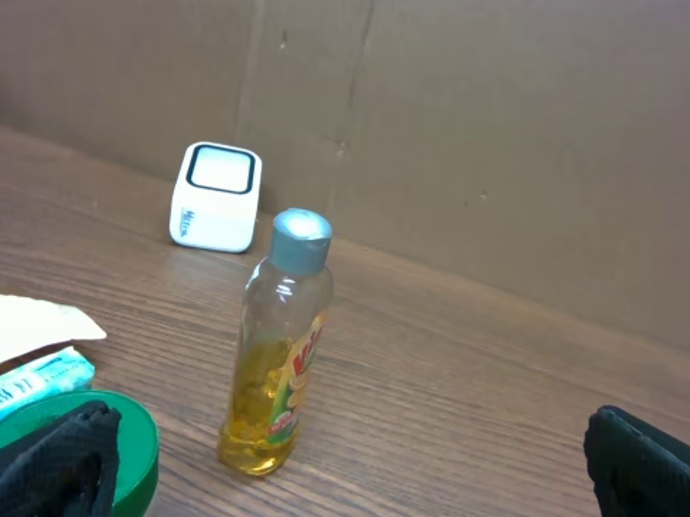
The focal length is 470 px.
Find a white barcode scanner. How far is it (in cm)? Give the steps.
Pixel: (216, 191)
Edges: (174, 191), (256, 202)
Size in pixels = √((256 - 174)² + (202 - 191)²) = 83 px
Actual size ≈ 8.6 cm
Distance from the camera = focal length × actual size / size in pixels = 470 × 8.6 / 83 = 48.7 cm
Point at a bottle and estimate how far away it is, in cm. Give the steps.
Pixel: (289, 285)
Edges: (241, 333), (313, 350)
Size in pixels = √((313 - 241)² + (350 - 333)²) = 74 px
Actual size ≈ 4.0 cm
Distance from the camera = focal length × actual size / size in pixels = 470 × 4.0 / 74 = 25.4 cm
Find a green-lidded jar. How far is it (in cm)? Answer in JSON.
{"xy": [140, 438], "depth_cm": 19.4}
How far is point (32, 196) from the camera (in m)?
0.533
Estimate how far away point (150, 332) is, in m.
0.379
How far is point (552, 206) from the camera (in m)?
0.578
